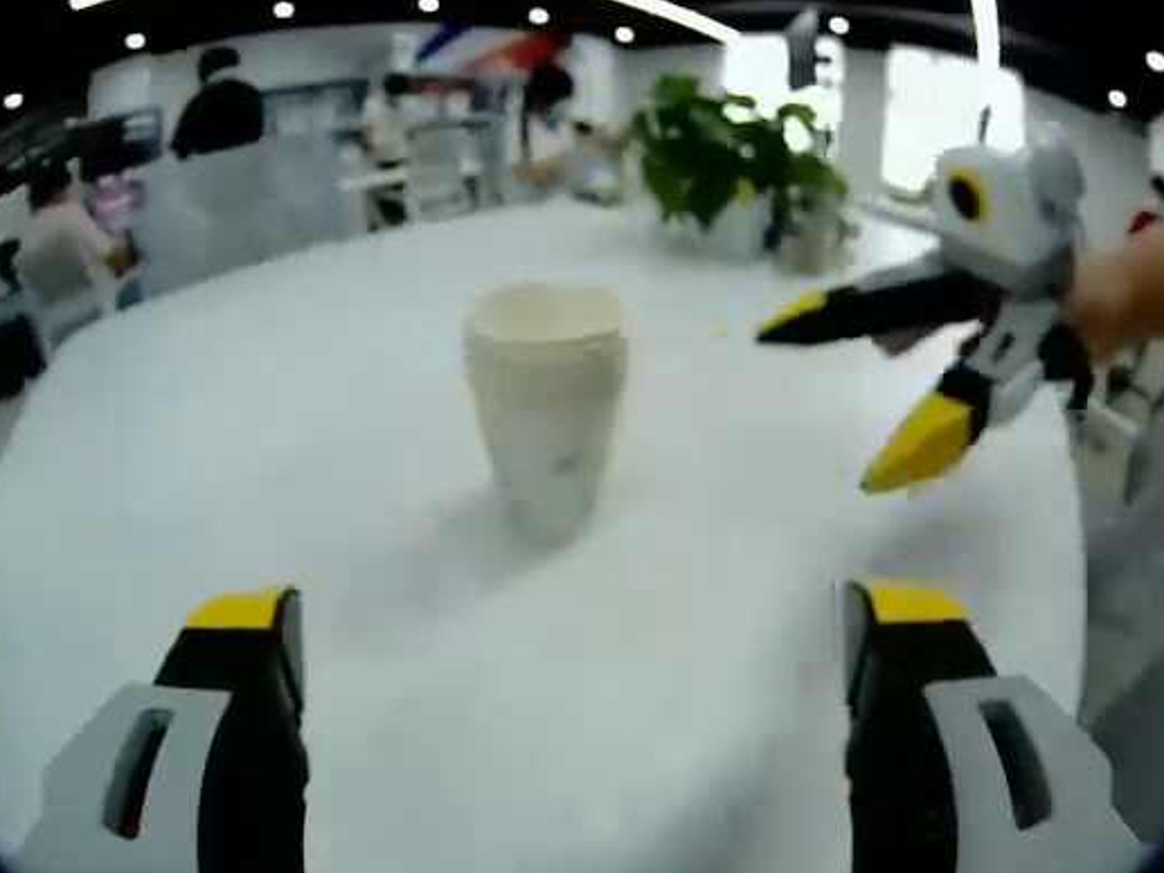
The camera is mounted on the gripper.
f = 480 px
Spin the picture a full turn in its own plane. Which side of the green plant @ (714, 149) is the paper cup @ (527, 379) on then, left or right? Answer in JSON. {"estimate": "left"}
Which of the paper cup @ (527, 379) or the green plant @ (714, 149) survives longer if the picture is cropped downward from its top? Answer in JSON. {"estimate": "the paper cup"}
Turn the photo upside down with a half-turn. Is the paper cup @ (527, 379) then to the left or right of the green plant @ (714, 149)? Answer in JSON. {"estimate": "right"}
